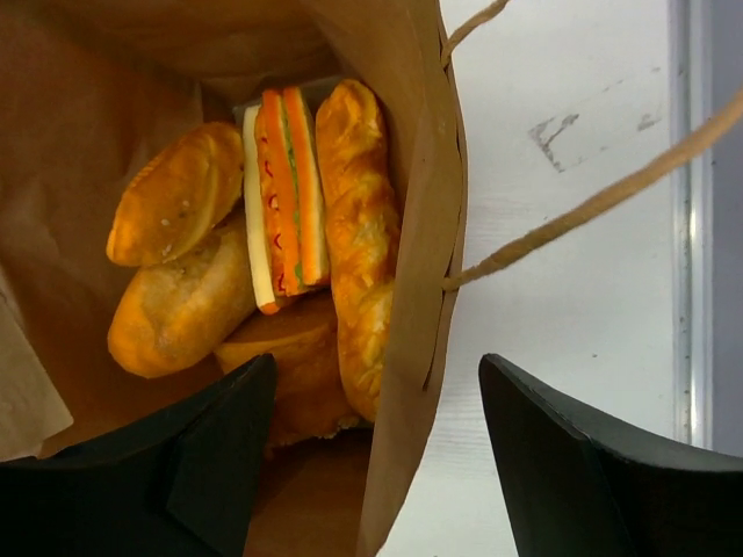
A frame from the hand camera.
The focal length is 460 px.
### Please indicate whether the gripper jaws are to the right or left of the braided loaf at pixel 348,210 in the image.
Right.

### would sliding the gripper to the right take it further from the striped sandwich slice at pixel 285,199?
Yes.

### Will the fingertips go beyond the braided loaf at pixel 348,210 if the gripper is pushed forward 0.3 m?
Yes.

